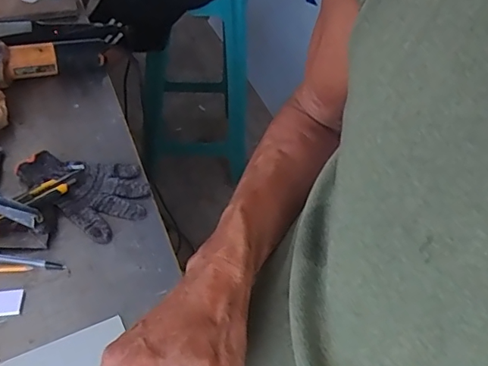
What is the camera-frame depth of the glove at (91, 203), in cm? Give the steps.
Edges: (15, 174), (150, 195)
Physical span parallel to the image plane ≈ 20.0 cm
Apparent span = sqrt((150 - 15)^2 + (195 - 174)^2) = 137 px
Focal length ≈ 480 px
Depth = focal length * physical span / apparent span = 480 * 20.0 / 137 = 70.1 cm
